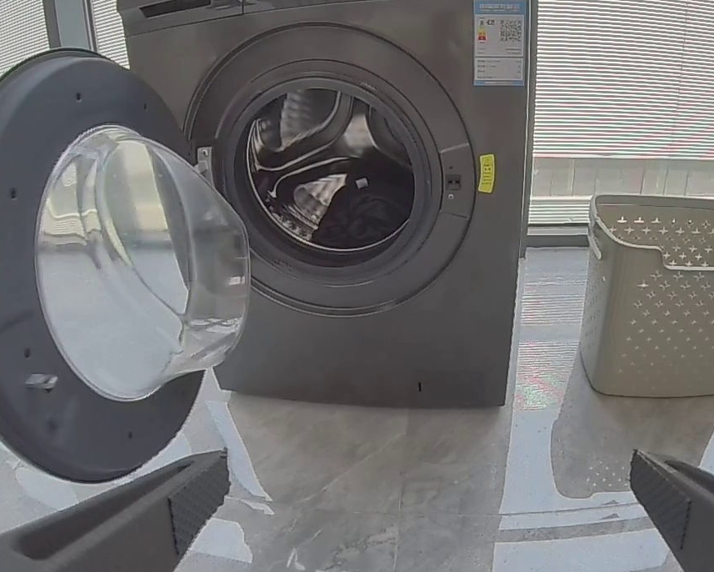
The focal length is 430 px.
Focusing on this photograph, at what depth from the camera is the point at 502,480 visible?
26.44 inches

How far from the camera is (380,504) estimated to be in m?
0.674

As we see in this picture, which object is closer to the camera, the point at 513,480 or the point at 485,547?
the point at 485,547

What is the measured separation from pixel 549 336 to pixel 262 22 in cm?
88.1

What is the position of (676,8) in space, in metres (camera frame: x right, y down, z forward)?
(0.927, -0.811, 0.901)

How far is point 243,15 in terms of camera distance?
50.8 cm

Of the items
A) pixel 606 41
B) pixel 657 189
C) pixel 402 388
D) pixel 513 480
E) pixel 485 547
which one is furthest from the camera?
pixel 657 189

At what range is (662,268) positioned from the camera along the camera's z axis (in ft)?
1.960

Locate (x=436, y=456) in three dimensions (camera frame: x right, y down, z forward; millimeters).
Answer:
(133, 304, 738)

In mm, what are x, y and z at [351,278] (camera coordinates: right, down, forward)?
(-10, -13, 703)

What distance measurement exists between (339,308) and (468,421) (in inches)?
12.95

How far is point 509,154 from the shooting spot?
1.768 feet

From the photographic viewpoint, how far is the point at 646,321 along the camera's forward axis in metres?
0.660

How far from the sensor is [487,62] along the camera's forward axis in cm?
48.1

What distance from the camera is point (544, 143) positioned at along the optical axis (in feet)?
3.988

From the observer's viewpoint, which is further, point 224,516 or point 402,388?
point 402,388

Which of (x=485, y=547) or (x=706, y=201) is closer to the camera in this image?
(x=485, y=547)

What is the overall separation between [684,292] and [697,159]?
0.898 metres

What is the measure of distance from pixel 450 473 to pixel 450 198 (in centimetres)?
46.0

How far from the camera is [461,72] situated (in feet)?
1.623

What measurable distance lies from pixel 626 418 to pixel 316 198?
70.1cm

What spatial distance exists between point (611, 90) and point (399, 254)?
38.44 inches

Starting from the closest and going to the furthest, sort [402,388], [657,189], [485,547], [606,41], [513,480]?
1. [485,547]
2. [513,480]
3. [402,388]
4. [606,41]
5. [657,189]
